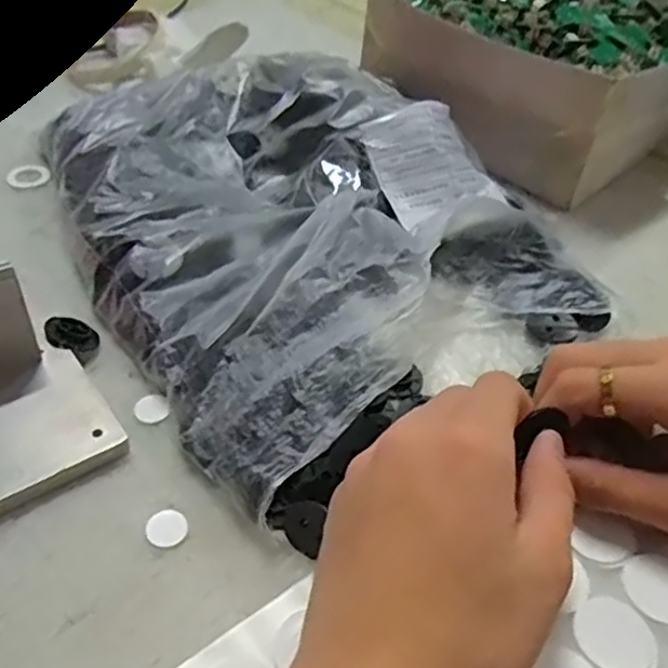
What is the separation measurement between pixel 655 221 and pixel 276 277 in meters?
0.276

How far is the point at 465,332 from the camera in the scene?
1.219ft

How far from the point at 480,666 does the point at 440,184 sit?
11.61 inches

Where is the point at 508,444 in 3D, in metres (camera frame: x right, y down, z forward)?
(0.054, 0.034, 0.216)

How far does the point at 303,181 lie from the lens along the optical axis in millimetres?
419

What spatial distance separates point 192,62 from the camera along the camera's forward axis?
511 mm

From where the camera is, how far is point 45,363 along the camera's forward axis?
325mm

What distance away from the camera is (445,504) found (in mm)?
198

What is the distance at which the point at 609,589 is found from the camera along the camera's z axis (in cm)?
25.3

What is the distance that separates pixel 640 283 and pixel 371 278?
0.629 feet

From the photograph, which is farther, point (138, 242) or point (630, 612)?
point (138, 242)

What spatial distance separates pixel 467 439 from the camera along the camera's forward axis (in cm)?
20.9

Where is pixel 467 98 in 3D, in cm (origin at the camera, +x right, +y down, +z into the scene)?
(9.2, -16.2, 47.7)

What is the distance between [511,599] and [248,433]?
13.2cm

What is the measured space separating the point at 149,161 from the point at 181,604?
0.837ft

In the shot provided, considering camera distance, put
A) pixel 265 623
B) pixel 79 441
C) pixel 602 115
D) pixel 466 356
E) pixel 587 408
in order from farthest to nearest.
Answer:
pixel 602 115, pixel 466 356, pixel 79 441, pixel 587 408, pixel 265 623

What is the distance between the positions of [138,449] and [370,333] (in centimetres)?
11.4

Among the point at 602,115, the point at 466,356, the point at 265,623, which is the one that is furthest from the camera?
the point at 602,115

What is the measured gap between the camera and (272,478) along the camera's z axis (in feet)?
0.893

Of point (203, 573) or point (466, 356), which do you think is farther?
point (466, 356)

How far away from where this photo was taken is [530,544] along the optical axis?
0.661 feet

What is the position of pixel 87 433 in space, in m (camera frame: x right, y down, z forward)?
(-0.107, 0.043, 0.299)

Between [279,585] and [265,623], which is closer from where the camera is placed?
[265,623]
